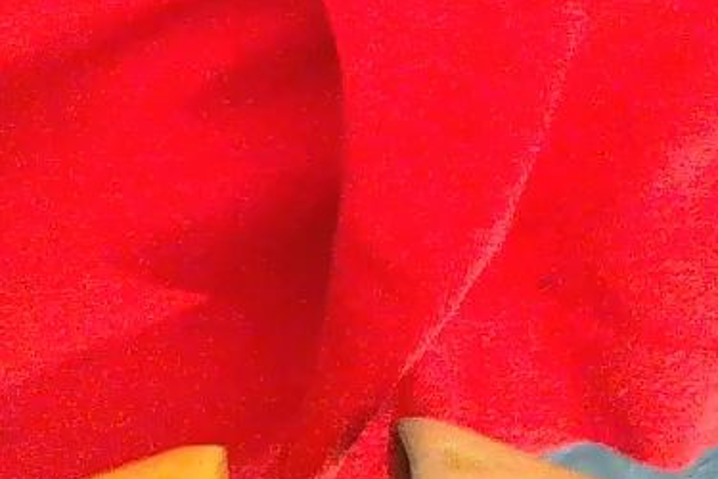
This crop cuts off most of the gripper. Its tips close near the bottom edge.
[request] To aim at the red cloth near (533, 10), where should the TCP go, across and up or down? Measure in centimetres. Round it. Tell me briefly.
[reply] Go 3 centimetres right and 5 centimetres up.
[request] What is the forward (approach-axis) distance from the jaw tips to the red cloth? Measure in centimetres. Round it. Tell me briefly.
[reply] About 4 centimetres along the axis.
